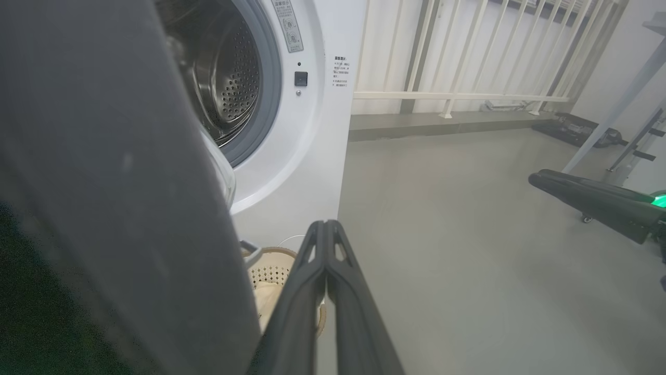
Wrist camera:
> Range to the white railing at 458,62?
Approximately 1.36 m.
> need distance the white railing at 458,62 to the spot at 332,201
Estimated: 1.25 m.
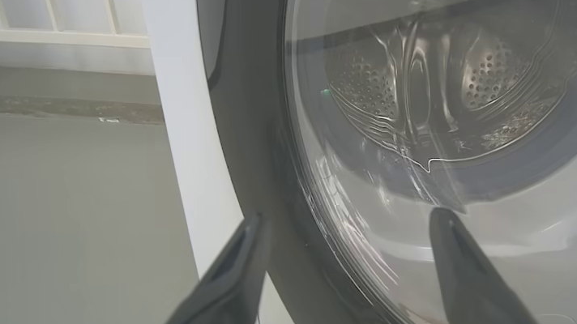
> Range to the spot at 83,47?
Approximately 1.38 m.
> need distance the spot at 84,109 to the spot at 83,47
Estimated: 0.24 m.
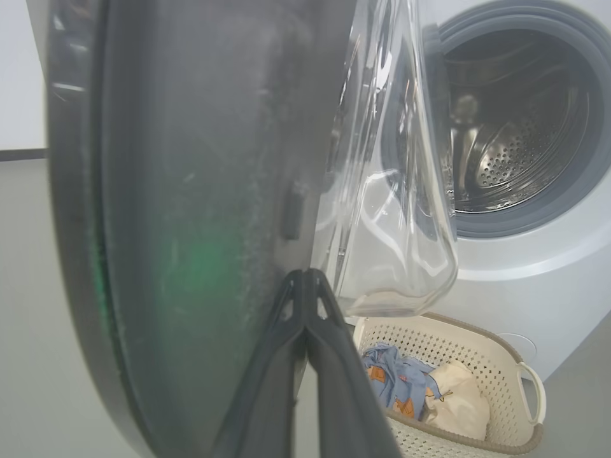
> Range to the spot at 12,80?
Approximately 1.11 m.
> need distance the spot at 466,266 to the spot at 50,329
Estimated: 0.79 m.
